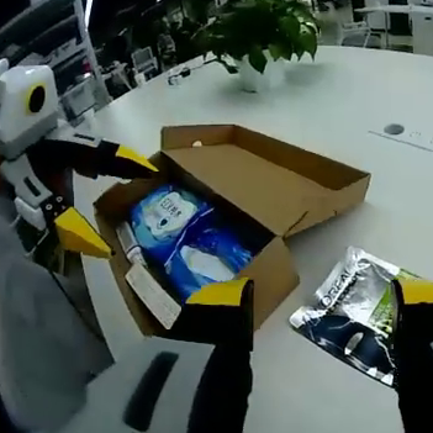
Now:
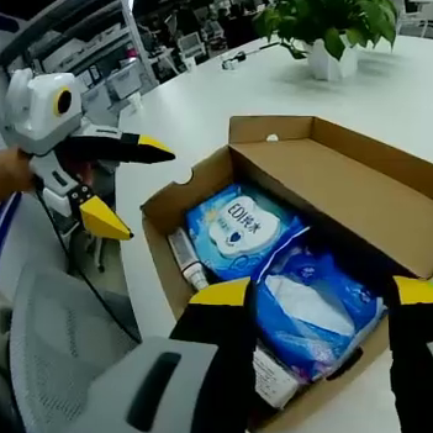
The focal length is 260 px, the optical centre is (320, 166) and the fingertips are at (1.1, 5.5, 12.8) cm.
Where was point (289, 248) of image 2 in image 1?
[201, 228]
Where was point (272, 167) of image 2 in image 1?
[192, 167]
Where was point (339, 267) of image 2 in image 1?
[235, 238]
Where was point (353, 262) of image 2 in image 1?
[244, 233]
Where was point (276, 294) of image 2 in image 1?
[188, 260]
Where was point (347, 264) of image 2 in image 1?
[240, 236]
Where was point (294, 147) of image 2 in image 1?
[213, 150]
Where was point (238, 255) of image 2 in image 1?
[165, 236]
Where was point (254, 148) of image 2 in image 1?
[181, 152]
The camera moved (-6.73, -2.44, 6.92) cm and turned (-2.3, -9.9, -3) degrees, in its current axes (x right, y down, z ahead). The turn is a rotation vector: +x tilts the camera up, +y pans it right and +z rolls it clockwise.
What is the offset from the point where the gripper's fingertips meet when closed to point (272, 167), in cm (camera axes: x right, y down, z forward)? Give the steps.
Match in image 1: (192, 167)
Lens distortion: too large to triangulate
Depth by eye ≈ 28.8 cm
Right of the camera ≈ -5.5 cm
Down from the camera ≈ 0.1 cm
From the fingertips = (right, down, depth) - fingertips = (-5.5, 0.1, 28.8) - (1.1, 5.5, 12.8) = (-6.6, -5.4, 16.0) cm
If I closed now, would that point be between the fingertips? no
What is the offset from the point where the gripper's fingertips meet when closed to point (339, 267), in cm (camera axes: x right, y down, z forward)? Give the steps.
Match in image 1: (235, 238)
Lens distortion: too large to triangulate
Depth by eye ≈ 21.3 cm
Right of the camera ≈ 1.6 cm
Down from the camera ≈ 8.7 cm
From the fingertips = (right, down, depth) - fingertips = (1.6, 8.7, 21.3) - (1.1, 5.5, 12.8) = (0.5, 3.2, 8.5) cm
If I closed now, would that point be between the fingertips? no
